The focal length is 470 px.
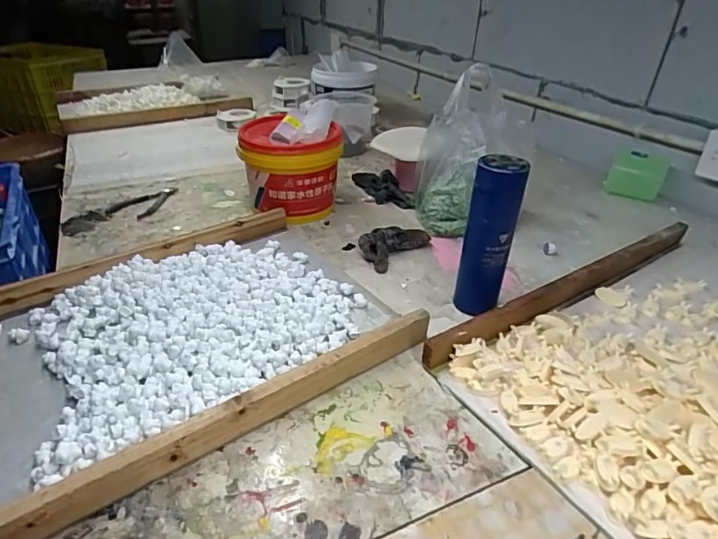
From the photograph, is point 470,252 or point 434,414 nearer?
point 434,414

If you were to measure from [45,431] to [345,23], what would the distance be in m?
1.968

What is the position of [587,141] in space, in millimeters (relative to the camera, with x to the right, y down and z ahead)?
(548, -309, 1164)

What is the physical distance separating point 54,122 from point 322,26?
1263 mm

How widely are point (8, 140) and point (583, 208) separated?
237.3 cm

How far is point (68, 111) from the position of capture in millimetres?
1432

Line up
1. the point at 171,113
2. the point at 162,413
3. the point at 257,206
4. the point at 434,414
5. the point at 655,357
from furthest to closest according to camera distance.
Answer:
the point at 171,113 > the point at 257,206 > the point at 655,357 > the point at 434,414 > the point at 162,413

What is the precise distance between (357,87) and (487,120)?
613 mm

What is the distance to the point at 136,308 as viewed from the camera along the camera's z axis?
0.626 metres

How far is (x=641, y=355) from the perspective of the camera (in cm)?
61.0

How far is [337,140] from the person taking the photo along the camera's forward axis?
2.867ft

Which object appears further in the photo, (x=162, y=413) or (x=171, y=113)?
(x=171, y=113)

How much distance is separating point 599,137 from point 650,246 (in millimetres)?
441

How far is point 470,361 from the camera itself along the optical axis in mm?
584

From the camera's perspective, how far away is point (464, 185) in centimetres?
90.5

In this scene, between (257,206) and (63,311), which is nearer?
(63,311)

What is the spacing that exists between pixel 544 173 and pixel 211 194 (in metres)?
0.777

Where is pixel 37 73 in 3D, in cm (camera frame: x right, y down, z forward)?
(-139.0, -84.6, 193.1)

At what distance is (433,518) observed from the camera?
439 millimetres

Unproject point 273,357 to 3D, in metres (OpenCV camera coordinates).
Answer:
(-0.106, 0.109, 0.571)

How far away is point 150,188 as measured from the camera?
1001 mm

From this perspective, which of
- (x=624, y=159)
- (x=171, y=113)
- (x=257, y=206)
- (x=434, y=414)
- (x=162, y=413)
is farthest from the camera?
(x=171, y=113)

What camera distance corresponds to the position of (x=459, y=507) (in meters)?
0.450
